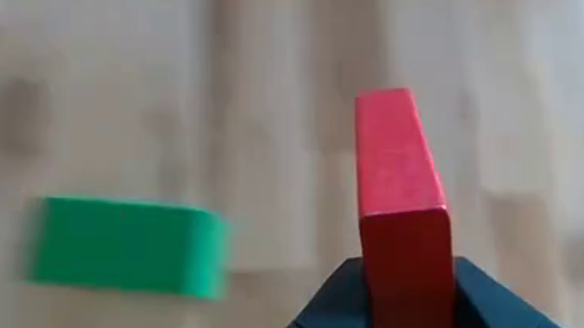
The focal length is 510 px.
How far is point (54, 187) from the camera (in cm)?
18.2
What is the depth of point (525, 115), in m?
0.269
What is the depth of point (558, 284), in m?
0.252
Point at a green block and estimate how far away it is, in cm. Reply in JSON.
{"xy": [121, 245], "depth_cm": 17.3}
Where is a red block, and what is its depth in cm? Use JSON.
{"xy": [403, 201], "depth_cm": 8.4}
